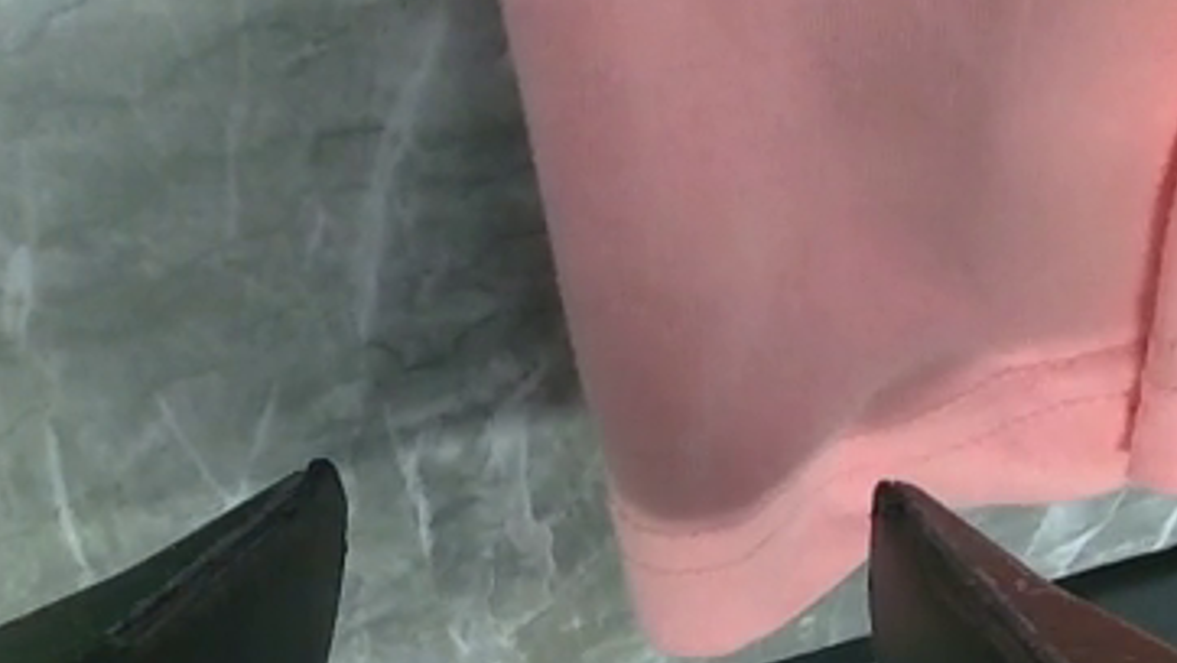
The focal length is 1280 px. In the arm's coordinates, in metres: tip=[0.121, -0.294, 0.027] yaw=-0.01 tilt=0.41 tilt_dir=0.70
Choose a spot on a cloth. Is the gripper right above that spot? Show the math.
Cloth: pixel (1100, 11)
Going straight down, the gripper lands at: (561, 408)
Error right in the picture ≈ 0.063 m
Error up in the picture ≈ 0.049 m
Picture right, in the arm's axes = (cos(yaw), sin(yaw)) = (cos(-0.01), sin(-0.01)) = (1.000, -0.010)
Picture up, in the arm's axes = (-sin(yaw), cos(yaw)) = (0.010, 1.000)
Move = error right * picture right + error up * picture up = 0.063 * (1.000, -0.010) + 0.049 * (0.010, 1.000) = (0.063, 0.048) m
New position = tip + move = (0.121, -0.294) + (0.063, 0.048) = (0.184, -0.246) m
Distance to move = sqrt(0.063^2 + 0.048^2) = 0.079 m
Lined up (within 0.02 m)? 0.079 >= 0.02, so no
